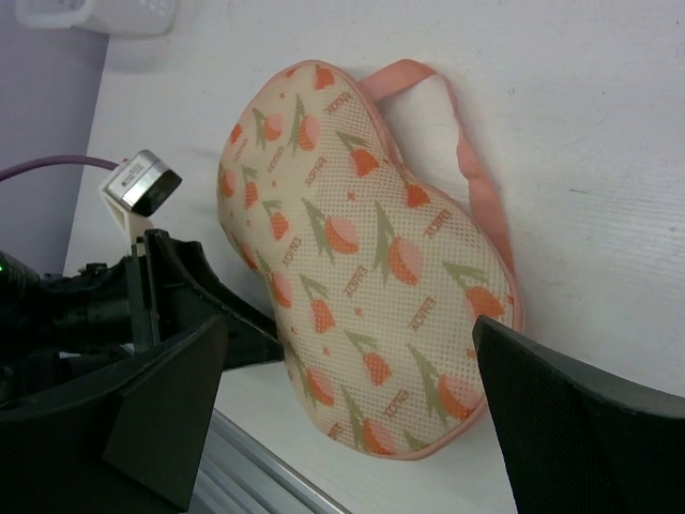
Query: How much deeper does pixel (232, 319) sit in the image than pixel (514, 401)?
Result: By about 17.5 cm.
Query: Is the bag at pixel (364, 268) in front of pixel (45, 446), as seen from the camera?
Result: nope
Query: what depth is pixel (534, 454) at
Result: Roughly 9.9 cm.
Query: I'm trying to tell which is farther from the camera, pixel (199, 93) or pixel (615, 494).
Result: Pixel (199, 93).
